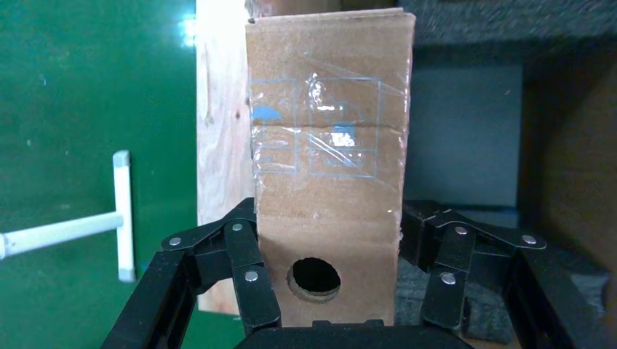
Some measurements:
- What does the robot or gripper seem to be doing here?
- It seems to be picking up or moving a cardboard item near an open container, though a single photo doesn't show which.
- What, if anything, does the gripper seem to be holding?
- It seems to be holding a brown cardboard piece or box partly covered in shiny clear tape.
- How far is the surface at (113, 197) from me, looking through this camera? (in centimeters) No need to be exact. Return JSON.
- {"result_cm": 49}
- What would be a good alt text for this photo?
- A wrist-camera view of black gripper fingers on either side of a brown cardboard piece with a round hole, above a green surface.
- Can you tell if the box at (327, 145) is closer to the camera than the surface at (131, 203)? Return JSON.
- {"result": true}
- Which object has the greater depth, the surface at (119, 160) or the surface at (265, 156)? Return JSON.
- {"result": "surface at (119, 160)"}
